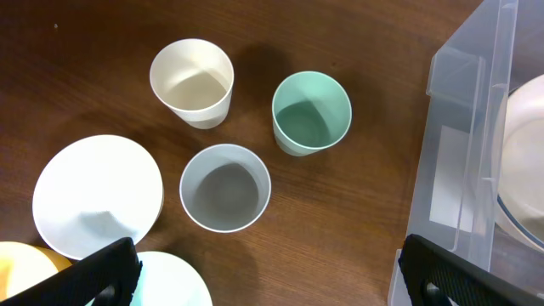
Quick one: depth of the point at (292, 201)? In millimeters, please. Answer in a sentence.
The camera is separated from the point at (292, 201) by 327 mm.
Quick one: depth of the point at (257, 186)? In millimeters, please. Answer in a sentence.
The camera is separated from the point at (257, 186) by 313 mm.
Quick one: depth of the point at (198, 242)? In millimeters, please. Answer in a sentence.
The camera is separated from the point at (198, 242) by 309 mm.
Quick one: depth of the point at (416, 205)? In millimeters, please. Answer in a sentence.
The camera is separated from the point at (416, 205) by 335 mm.
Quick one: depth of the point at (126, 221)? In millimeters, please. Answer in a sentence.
The camera is separated from the point at (126, 221) by 303 mm.
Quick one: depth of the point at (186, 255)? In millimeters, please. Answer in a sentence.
The camera is separated from the point at (186, 255) by 305 mm.
